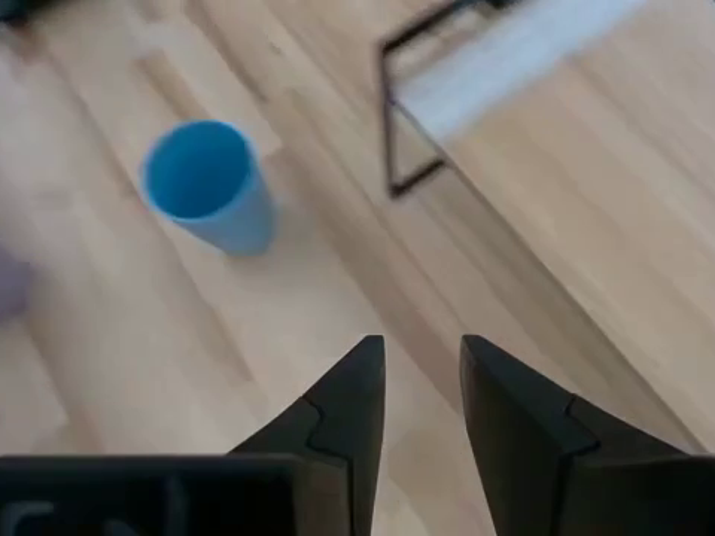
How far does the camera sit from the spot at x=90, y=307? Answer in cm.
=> The spot at x=90, y=307 sits 42.4 cm from the camera.
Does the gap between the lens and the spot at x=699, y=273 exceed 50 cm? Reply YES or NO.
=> NO.
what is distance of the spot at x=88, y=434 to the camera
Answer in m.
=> The estimated depth of the spot at x=88, y=434 from the camera is 0.391 m.
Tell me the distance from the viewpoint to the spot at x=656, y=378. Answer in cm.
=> From the viewpoint of this photo, the spot at x=656, y=378 is 22.9 cm away.
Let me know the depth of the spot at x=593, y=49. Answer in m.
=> The spot at x=593, y=49 has a depth from the camera of 0.289 m.
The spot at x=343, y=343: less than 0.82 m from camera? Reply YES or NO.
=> YES.
